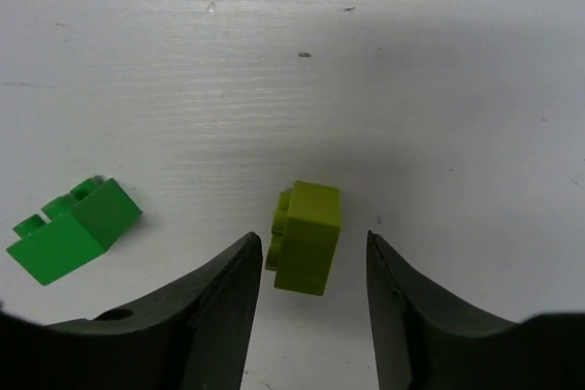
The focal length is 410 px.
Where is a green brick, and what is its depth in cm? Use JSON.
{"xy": [90, 217], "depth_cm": 14.5}
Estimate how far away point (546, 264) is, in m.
0.186
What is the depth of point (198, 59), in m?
0.146
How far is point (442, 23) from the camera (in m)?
0.142
